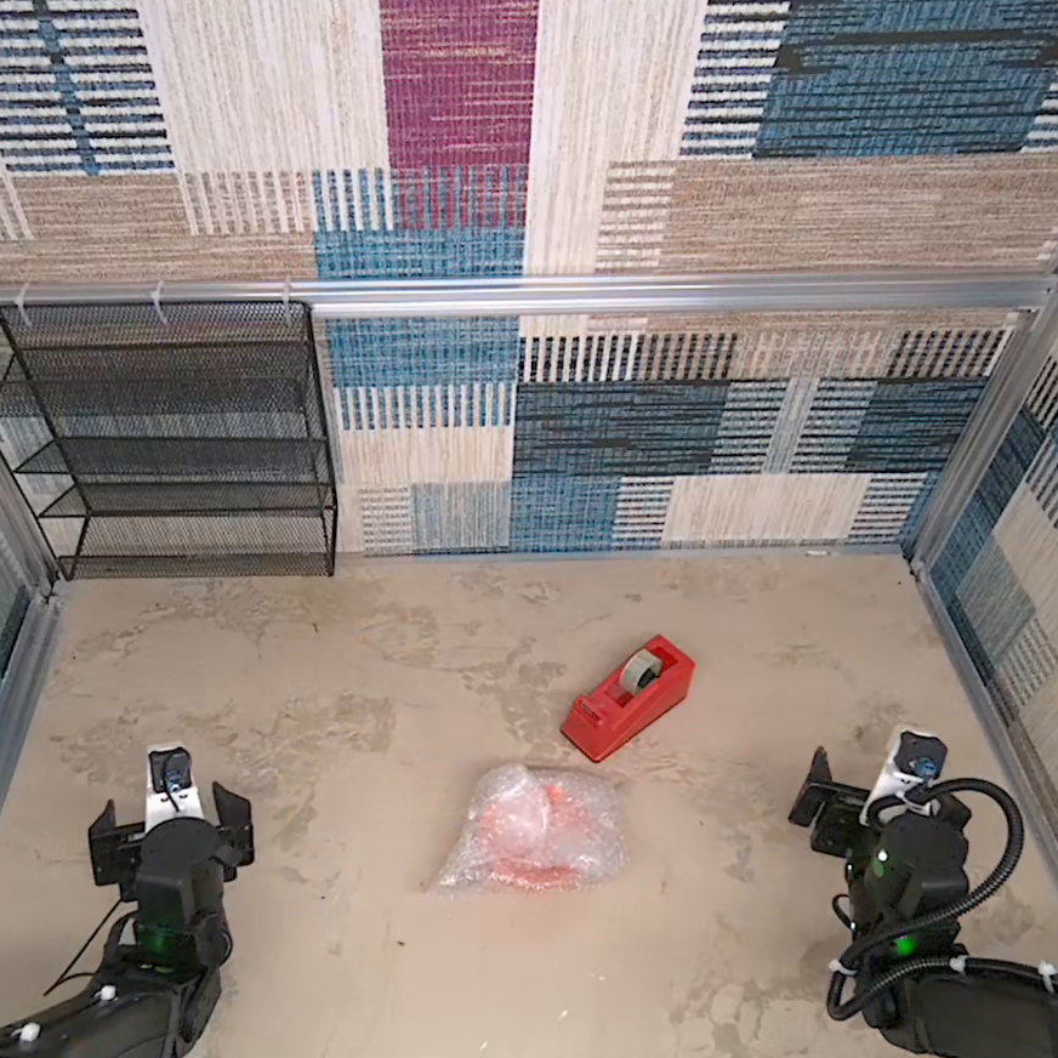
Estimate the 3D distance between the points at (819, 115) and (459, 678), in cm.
67.0
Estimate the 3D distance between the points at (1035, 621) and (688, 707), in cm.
39.8
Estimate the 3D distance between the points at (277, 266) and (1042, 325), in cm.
80.9
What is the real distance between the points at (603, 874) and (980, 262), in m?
0.74
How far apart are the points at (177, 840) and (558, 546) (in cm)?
73.0
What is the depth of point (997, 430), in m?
1.09
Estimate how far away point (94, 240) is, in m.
0.92
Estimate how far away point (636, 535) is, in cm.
125.7
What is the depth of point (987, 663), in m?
1.14
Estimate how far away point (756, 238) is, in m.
0.93
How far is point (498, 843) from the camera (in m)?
0.90
